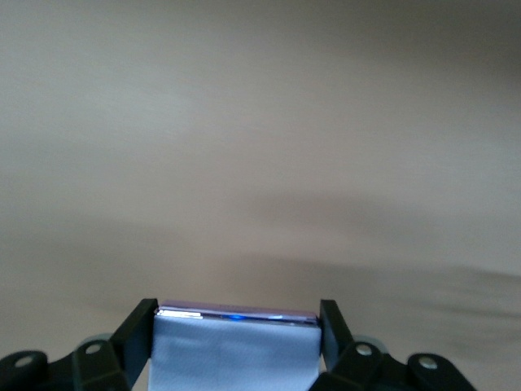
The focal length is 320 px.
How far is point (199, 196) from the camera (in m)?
0.321
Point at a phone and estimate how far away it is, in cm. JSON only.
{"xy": [208, 346], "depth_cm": 13.6}
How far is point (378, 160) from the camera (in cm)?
31.1
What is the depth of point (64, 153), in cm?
31.8
